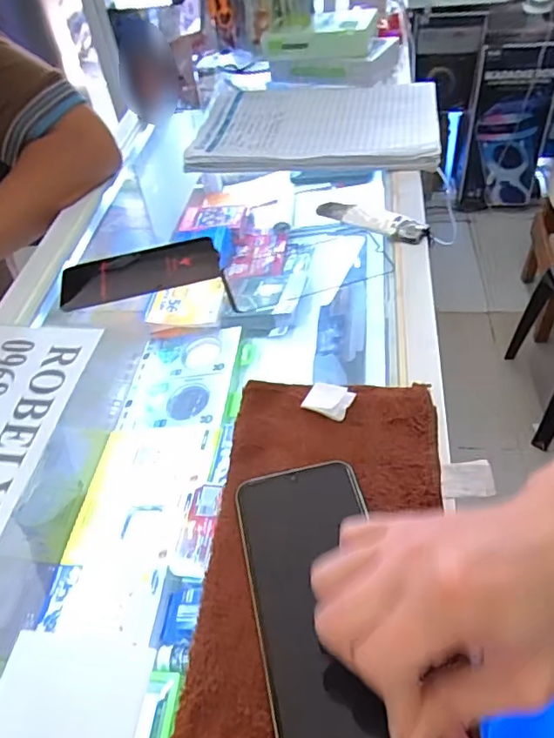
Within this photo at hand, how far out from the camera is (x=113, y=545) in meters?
0.623

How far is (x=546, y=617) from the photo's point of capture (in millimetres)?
215

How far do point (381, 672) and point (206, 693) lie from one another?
0.347 feet

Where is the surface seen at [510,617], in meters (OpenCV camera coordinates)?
(0.090, 0.096, 0.209)

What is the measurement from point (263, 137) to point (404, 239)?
262mm

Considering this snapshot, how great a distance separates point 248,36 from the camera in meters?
0.797

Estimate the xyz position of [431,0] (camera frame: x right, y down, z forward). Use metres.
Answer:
(0.606, -1.446, 2.136)

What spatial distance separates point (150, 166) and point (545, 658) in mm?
1024

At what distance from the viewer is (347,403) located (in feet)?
1.279

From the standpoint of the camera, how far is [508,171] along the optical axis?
2.439m

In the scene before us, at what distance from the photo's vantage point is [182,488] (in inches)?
25.26

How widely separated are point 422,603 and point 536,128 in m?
2.569

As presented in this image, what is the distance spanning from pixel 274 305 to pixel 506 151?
2.008 metres

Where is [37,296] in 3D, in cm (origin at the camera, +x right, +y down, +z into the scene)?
(-24.1, -7.3, 55.0)

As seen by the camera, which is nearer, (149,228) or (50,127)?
(50,127)

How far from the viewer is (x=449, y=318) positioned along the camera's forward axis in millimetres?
2025

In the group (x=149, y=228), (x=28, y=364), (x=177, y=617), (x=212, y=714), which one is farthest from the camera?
(x=149, y=228)

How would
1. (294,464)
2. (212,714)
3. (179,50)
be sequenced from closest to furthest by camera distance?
1. (212,714)
2. (294,464)
3. (179,50)

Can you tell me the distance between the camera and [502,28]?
7.172ft

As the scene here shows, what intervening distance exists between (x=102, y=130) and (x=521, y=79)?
2162 millimetres

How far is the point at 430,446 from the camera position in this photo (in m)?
0.362

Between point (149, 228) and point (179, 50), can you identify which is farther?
point (149, 228)

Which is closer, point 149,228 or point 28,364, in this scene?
point 28,364
